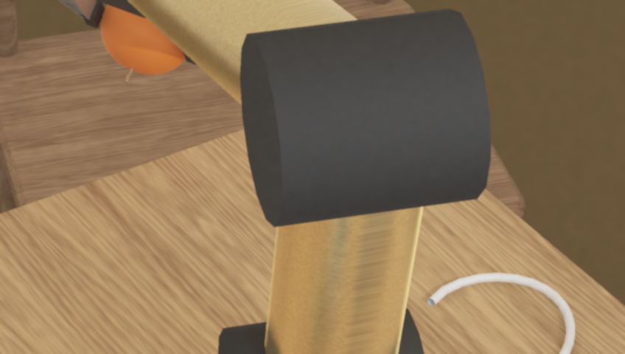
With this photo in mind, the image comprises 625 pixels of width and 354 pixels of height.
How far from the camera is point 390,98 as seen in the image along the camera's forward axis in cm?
110.2

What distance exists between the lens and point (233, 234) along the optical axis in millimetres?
1712

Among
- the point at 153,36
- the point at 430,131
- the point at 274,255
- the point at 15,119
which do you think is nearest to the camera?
the point at 430,131

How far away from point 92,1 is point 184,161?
127 millimetres

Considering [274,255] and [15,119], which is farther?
[15,119]

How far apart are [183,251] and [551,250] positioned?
0.769 ft

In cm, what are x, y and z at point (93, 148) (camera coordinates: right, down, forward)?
(-20.1, -2.6, 245.9)

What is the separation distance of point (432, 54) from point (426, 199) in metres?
0.064

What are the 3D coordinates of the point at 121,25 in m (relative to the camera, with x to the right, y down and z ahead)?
(-0.124, -0.098, 1.732)

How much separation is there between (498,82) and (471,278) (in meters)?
1.749

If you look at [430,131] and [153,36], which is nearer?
[430,131]

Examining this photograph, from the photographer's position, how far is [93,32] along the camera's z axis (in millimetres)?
2624

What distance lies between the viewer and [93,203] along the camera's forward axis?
1.740m

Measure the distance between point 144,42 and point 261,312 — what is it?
0.206 metres

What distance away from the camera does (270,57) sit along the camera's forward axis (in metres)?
1.104

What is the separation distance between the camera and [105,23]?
5.720 feet

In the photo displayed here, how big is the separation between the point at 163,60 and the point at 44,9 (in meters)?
1.827

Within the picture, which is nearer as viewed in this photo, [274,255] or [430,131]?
[430,131]

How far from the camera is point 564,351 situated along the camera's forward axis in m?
1.606

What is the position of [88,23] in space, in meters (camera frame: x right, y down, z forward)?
(-0.147, -0.101, 1.757)

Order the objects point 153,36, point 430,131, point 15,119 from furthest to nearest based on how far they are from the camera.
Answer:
point 15,119 > point 153,36 > point 430,131

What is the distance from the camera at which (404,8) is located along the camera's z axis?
8.739 feet

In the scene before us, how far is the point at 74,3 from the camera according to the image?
1700 millimetres
